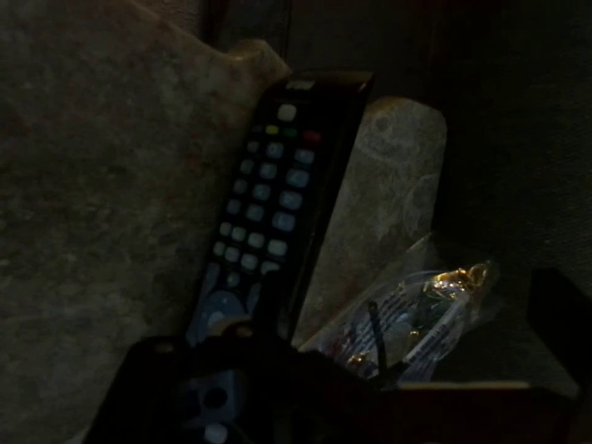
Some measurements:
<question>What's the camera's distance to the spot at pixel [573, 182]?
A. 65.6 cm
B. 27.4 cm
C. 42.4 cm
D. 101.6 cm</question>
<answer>B</answer>
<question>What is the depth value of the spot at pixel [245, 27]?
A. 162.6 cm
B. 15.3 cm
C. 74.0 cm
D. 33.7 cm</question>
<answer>C</answer>
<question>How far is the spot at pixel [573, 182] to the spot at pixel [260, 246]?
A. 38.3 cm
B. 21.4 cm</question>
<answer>B</answer>
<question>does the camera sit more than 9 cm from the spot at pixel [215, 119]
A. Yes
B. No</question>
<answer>A</answer>
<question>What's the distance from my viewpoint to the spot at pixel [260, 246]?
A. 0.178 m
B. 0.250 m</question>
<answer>A</answer>
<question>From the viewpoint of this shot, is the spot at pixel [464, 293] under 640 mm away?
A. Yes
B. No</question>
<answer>A</answer>
